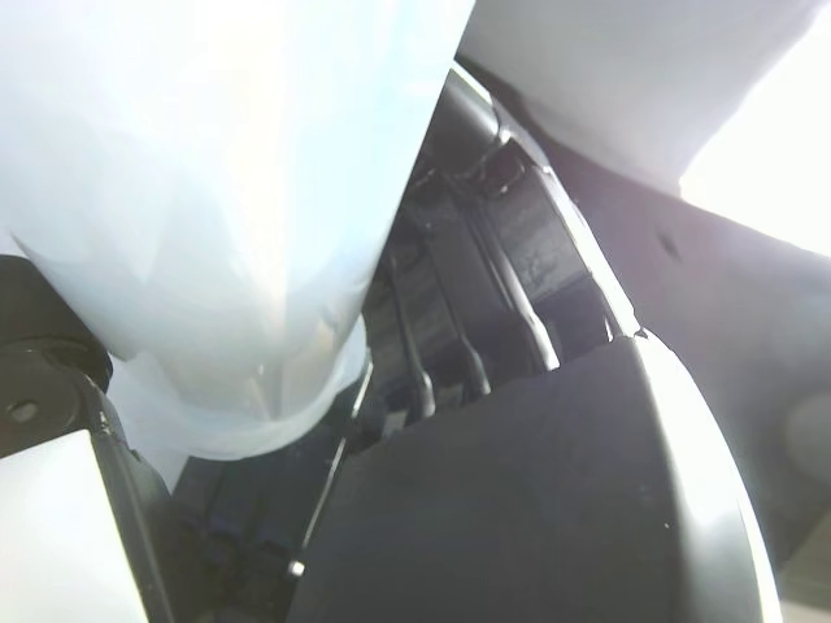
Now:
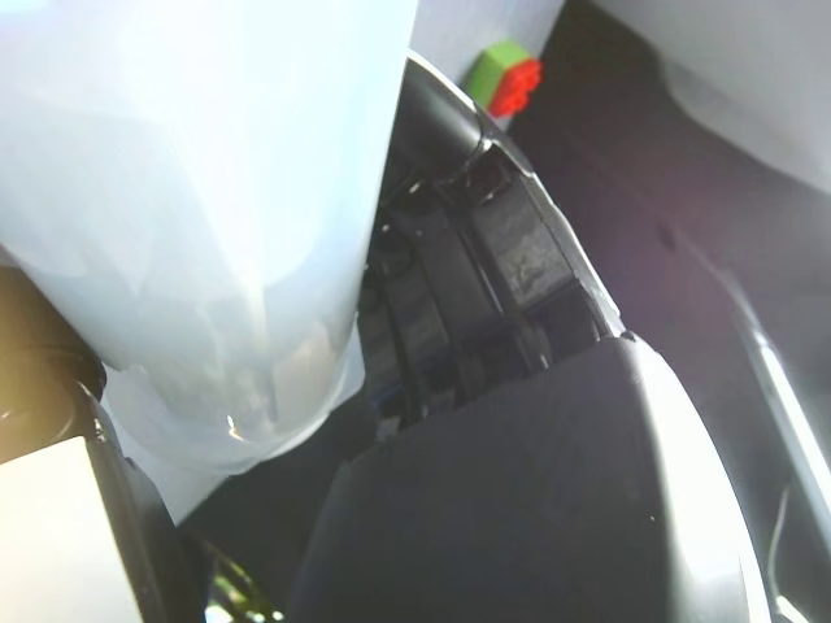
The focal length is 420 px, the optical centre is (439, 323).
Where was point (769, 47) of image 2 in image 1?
[584, 61]
